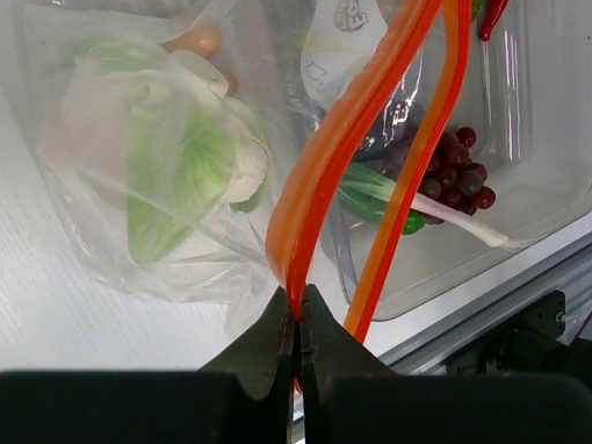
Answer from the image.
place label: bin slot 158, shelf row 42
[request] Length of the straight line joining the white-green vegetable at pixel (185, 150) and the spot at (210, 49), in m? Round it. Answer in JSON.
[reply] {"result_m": 0.08}
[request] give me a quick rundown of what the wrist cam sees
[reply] A clear plastic bag with pale green and white vegetables sits on a white surface at left. To the right is a clear bin with dark red grapes, a green-and-white stalk and other produce. Orange gripper fingers extend across the view from a black mount at the bottom.
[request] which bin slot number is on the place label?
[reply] The label says bin slot 158.
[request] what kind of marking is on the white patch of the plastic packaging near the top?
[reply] Small printed symbols
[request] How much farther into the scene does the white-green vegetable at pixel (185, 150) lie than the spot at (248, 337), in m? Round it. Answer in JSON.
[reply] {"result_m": 0.21}
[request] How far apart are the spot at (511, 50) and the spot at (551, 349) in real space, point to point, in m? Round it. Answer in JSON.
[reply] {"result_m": 0.32}
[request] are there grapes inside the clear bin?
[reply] Yes, a dark red bunch
